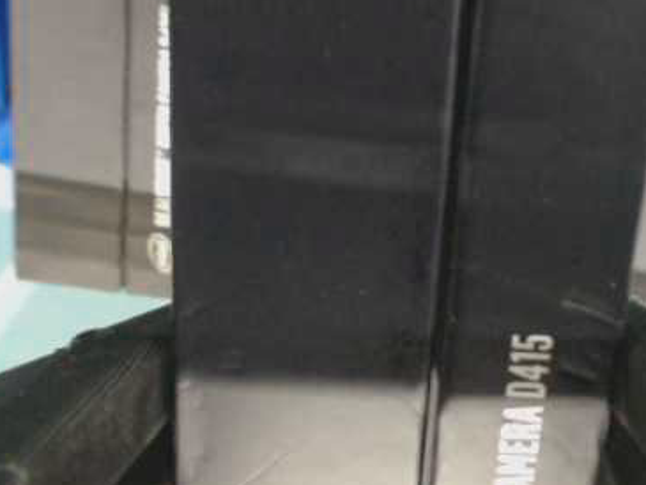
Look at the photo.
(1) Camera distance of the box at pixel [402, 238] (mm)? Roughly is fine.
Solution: About 124 mm from the camera.
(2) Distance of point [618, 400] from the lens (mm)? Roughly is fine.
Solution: Roughly 122 mm.
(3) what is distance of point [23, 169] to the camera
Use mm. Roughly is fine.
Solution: Around 320 mm.
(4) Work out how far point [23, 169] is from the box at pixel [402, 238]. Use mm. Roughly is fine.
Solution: About 217 mm.
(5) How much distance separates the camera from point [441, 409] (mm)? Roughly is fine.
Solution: Approximately 134 mm.
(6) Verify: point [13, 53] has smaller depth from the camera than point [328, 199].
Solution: No.
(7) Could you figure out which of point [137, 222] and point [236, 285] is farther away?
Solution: Probably point [137, 222].
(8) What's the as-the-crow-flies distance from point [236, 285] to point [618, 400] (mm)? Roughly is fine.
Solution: Estimated: 43 mm.
